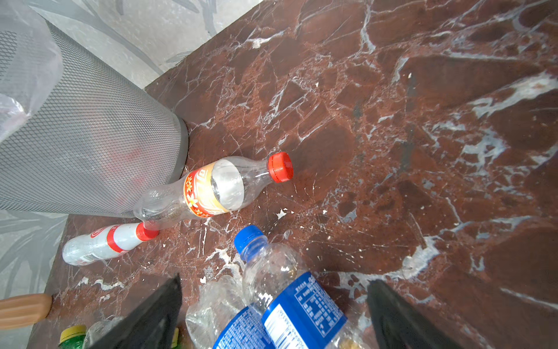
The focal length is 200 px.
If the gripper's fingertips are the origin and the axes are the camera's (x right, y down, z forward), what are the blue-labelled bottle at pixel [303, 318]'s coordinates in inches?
(0.9, 1.7, 1.7)
